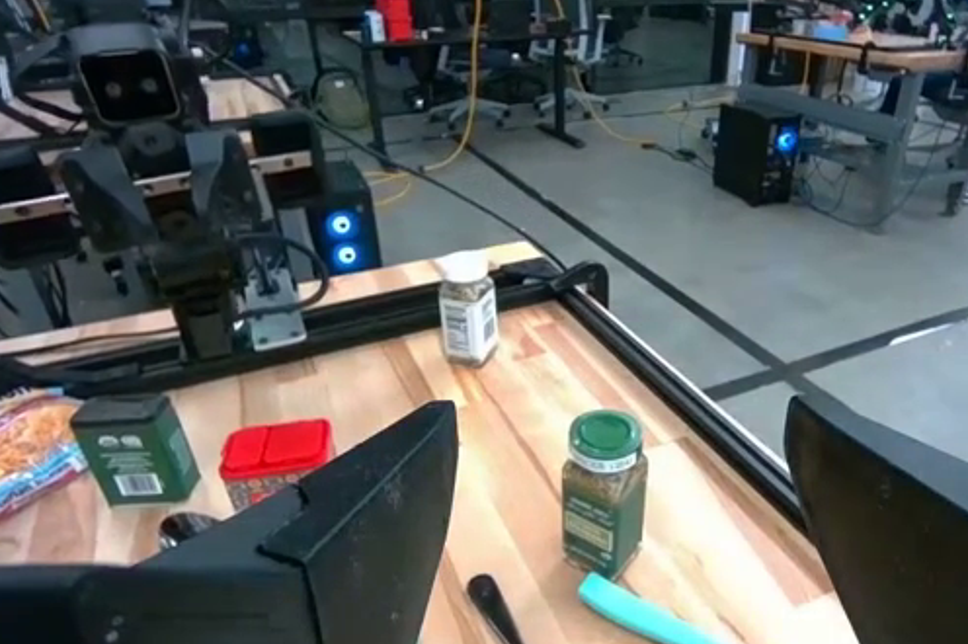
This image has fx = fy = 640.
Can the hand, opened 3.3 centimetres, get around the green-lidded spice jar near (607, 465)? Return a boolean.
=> false
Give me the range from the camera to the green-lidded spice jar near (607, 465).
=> 0.372 metres
